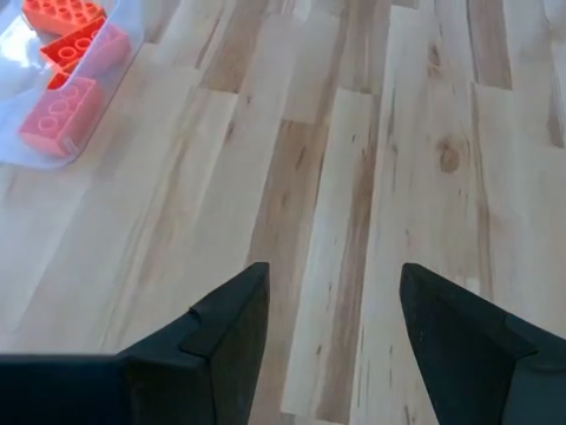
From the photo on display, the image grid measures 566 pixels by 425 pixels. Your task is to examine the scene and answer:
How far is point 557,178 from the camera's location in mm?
319

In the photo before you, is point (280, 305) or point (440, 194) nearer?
point (280, 305)

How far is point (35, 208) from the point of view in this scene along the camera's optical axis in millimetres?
290

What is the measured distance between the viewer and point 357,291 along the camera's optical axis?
269mm

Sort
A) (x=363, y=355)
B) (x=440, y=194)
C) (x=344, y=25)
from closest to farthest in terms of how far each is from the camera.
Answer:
(x=363, y=355) < (x=440, y=194) < (x=344, y=25)

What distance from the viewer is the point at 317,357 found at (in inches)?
9.76

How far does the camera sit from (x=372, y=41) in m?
0.39

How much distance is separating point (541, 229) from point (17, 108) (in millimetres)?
408

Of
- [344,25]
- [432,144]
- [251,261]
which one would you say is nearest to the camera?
[251,261]

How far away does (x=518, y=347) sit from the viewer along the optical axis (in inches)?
2.35

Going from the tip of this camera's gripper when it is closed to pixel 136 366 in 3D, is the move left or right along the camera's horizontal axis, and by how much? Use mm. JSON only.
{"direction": "left", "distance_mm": 31}

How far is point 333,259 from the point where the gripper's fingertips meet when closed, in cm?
17.2

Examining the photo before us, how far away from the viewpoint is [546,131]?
34.3cm

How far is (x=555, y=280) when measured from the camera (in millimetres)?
276

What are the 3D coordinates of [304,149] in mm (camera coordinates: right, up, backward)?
(19, 53, -323)

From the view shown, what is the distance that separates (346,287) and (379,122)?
157 millimetres

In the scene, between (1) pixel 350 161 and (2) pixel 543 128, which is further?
(2) pixel 543 128

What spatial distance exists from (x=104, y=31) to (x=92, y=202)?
0.440ft

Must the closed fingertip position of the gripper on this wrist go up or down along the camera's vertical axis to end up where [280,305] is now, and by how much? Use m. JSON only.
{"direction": "down", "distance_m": 0.044}

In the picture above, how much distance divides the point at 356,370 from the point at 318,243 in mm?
91

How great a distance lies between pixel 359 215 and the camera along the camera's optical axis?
0.30 m

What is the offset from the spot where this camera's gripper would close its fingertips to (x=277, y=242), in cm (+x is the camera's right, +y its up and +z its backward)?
(-2.1, -0.2, -17.5)

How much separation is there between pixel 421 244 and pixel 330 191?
81 millimetres

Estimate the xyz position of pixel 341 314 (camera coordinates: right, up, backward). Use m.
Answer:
(0.041, -0.070, -0.261)

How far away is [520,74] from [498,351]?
16.22 inches

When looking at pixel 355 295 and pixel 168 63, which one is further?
pixel 168 63

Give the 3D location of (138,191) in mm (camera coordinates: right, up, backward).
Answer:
(-110, 16, -299)
